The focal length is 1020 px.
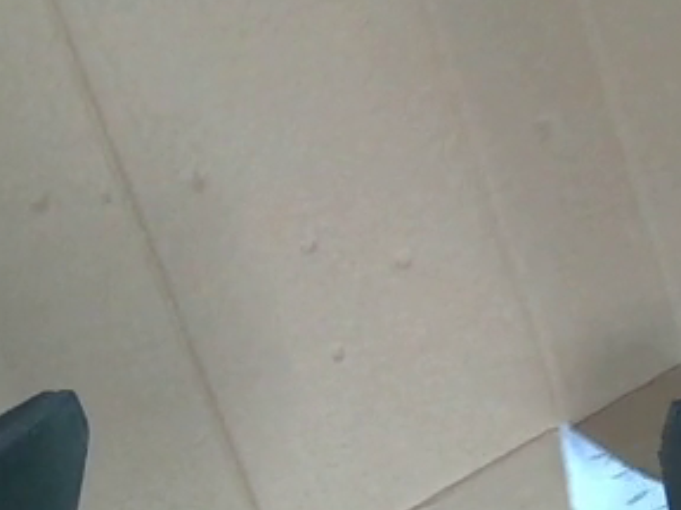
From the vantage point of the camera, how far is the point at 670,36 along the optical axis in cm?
30.6

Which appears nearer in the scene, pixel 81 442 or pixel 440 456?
pixel 81 442

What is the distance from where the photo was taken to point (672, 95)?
12.02 inches

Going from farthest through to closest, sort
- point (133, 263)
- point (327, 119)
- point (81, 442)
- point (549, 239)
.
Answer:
point (549, 239), point (327, 119), point (133, 263), point (81, 442)

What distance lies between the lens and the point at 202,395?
24.1 cm

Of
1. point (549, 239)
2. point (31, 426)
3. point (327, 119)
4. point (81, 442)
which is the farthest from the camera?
point (549, 239)

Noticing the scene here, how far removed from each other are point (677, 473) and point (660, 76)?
19.1 centimetres

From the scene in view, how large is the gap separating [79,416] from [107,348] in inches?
3.29

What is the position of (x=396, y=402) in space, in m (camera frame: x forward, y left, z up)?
(0.262, -0.015, -0.038)

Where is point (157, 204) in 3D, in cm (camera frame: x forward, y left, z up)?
(23.9, 4.2, 1.2)

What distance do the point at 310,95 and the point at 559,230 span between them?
82mm

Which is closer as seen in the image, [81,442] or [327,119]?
[81,442]

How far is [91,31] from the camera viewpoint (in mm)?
235

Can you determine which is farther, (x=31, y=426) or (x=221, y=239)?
(x=221, y=239)

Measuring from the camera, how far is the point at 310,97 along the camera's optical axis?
0.256m

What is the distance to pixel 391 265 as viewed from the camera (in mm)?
263

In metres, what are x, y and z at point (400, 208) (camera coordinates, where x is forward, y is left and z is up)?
(0.265, -0.016, 0.012)

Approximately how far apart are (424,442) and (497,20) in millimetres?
117

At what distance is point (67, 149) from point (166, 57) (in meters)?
0.032

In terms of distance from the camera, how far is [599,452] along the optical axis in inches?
11.35

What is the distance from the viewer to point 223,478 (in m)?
0.243

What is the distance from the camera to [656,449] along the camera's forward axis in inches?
11.48
